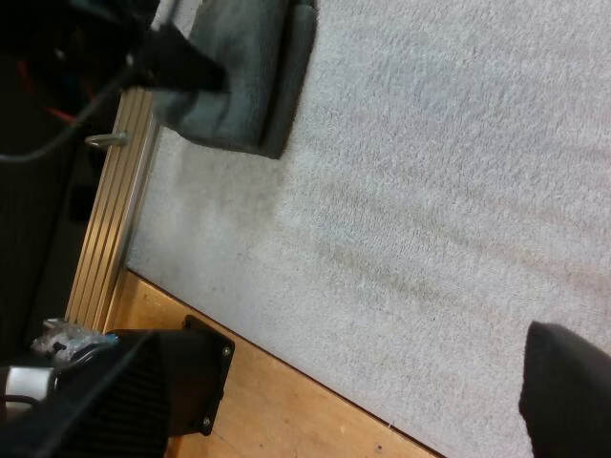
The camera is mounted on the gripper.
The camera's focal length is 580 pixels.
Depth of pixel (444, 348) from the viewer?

Roughly 40.1 centimetres.

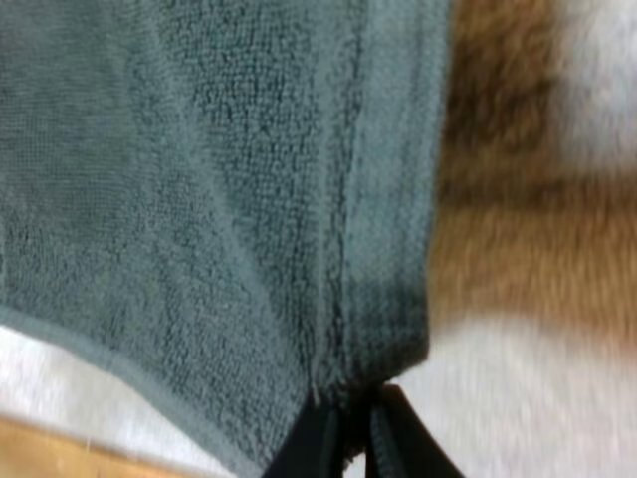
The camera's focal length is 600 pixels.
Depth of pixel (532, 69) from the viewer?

Roughly 14.0 centimetres.

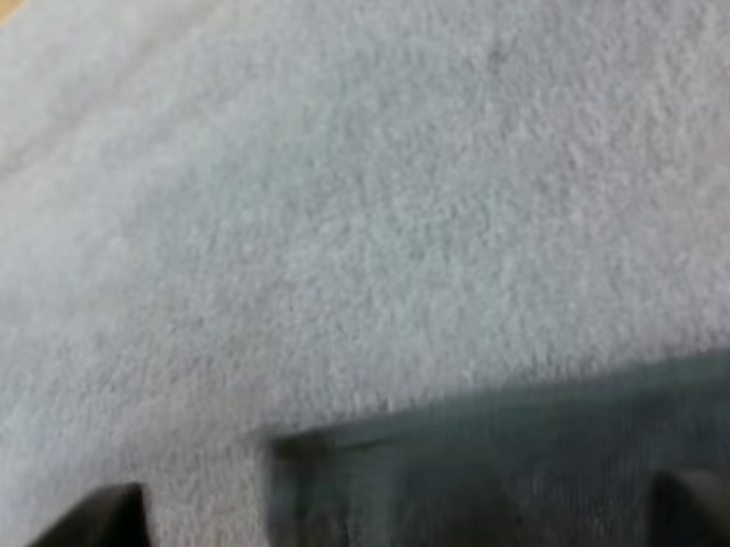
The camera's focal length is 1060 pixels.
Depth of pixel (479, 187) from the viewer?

Roughly 32.5 centimetres.

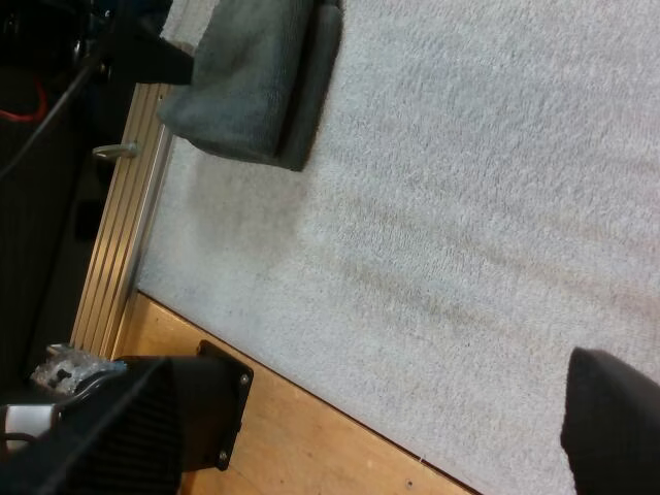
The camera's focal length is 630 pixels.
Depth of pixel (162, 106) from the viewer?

Roughly 60.9 centimetres.

